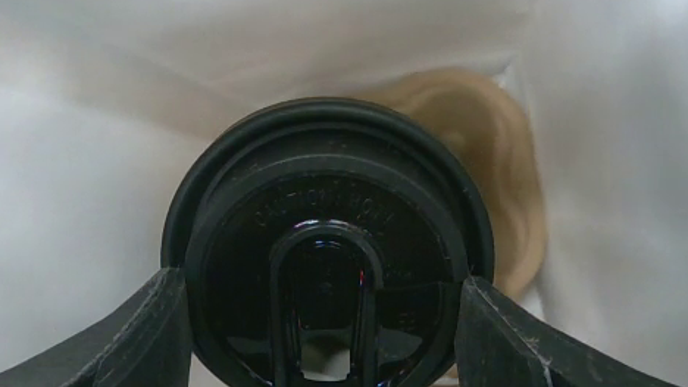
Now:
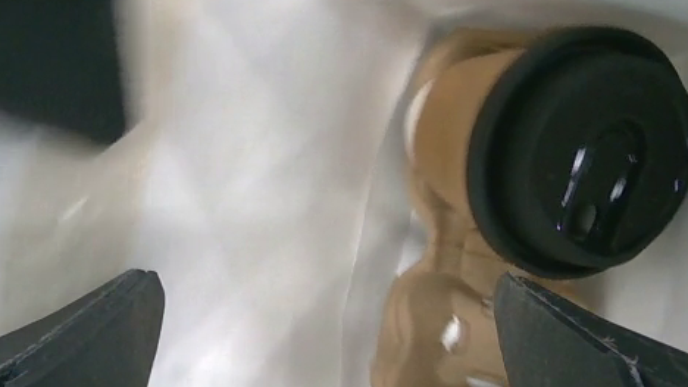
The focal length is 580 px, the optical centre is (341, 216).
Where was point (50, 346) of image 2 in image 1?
on the gripper
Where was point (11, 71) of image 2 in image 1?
moved
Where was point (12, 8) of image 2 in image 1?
moved
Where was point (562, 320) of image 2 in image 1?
on the gripper
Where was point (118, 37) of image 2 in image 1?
moved
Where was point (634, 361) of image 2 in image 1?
on the gripper
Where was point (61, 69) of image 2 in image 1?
moved
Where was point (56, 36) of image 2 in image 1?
moved
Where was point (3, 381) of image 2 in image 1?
on the gripper
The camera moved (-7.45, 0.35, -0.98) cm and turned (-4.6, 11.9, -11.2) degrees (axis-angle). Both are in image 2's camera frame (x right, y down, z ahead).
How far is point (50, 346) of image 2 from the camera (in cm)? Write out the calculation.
In image 1: it moves with the camera, so can't triangulate
Depth ≈ 9.4 cm
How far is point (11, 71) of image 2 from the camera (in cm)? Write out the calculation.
In image 1: it moved, so can't triangulate
Depth ≈ 8.1 cm
